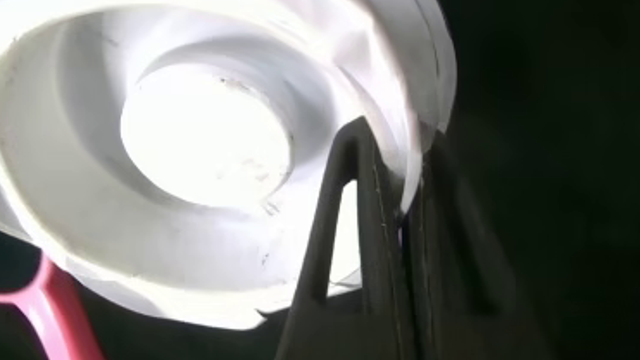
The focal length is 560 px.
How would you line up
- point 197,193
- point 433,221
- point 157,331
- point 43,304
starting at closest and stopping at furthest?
1. point 433,221
2. point 197,193
3. point 43,304
4. point 157,331

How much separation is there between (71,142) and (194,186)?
3.4cm

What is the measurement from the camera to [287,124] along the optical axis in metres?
0.12

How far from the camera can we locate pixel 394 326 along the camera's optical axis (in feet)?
0.25

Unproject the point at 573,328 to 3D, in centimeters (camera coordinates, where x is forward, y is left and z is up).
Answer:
(19.5, -9.0, -5.2)

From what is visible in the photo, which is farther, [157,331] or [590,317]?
[157,331]

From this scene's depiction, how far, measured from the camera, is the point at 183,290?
142mm

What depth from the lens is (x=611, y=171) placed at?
167 mm

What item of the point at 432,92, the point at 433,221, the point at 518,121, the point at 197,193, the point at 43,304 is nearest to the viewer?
the point at 433,221

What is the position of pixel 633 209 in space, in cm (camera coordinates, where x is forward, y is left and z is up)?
(16.9, -9.8, -0.9)

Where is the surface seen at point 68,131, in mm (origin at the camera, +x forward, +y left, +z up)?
(142, 63, 12)

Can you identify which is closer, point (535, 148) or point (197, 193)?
point (197, 193)

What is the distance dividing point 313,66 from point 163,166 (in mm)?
45

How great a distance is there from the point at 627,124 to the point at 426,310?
4.54 inches

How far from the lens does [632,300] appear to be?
182 mm

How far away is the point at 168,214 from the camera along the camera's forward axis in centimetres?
15.0

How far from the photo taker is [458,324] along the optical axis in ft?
0.25

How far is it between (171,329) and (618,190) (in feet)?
0.70

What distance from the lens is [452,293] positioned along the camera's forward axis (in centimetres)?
8.3

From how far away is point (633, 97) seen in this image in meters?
0.16

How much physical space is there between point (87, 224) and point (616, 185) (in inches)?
6.01

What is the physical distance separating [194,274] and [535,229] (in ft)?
0.37

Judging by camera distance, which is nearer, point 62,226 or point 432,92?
point 432,92
